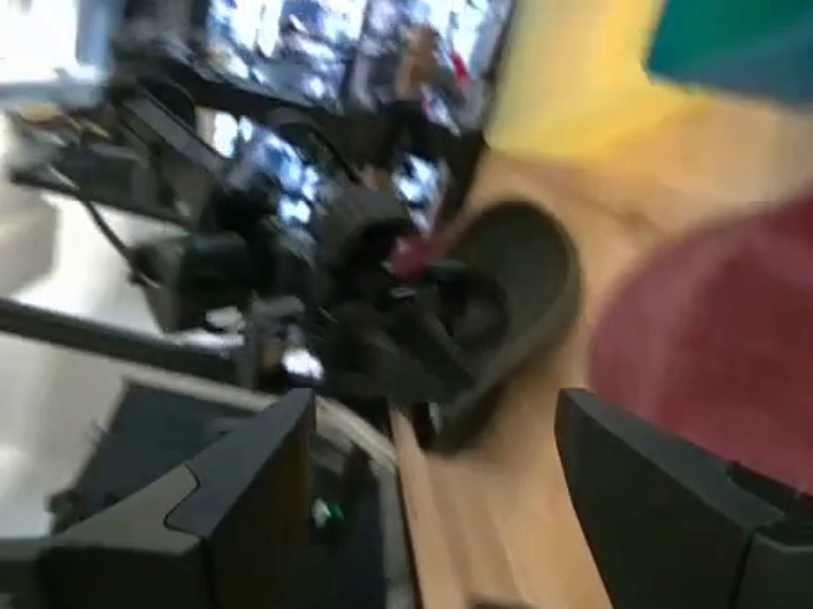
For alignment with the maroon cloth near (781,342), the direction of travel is right.
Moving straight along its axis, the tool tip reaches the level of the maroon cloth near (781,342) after 6.7 cm.
